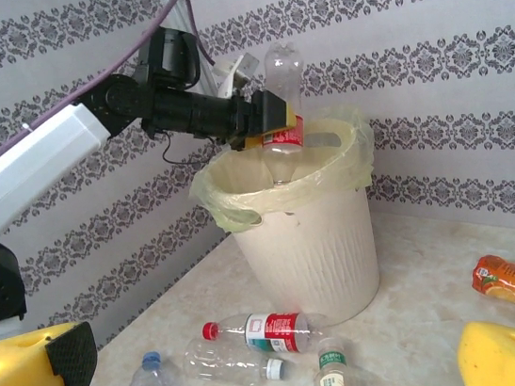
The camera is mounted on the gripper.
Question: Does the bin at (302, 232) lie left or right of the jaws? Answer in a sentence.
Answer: To center on the bin at (302, 232), the arm must translate right.

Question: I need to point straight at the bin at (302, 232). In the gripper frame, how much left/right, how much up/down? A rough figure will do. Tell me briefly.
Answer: Go 2 inches right and 8 inches down.

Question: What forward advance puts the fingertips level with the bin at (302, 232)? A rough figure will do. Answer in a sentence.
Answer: Along the tool axis, the bin at (302, 232) sits beyond the tool tip by 16 inches.

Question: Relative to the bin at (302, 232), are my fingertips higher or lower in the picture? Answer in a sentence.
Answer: In the picture, the fingertips appear lower than the bin at (302, 232).

